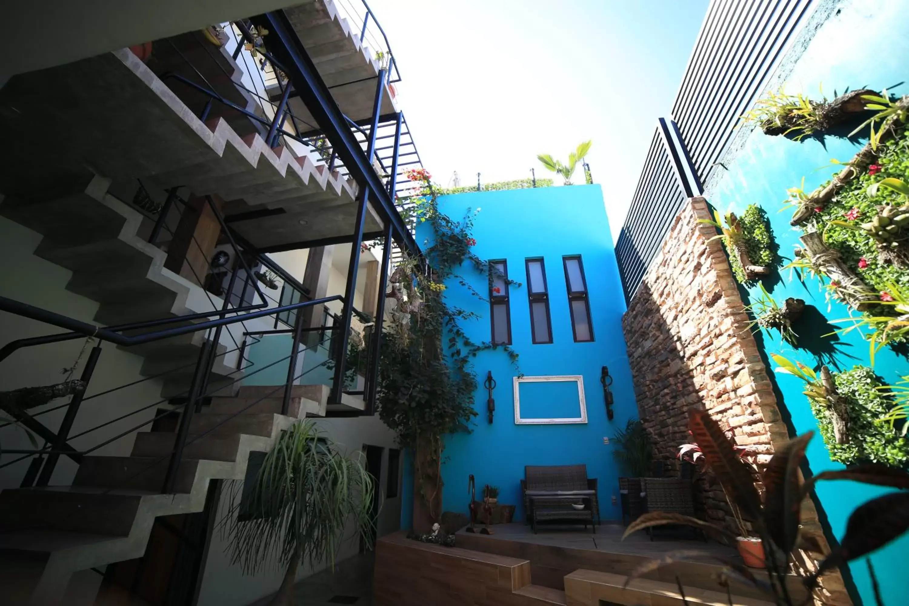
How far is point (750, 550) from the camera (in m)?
2.662
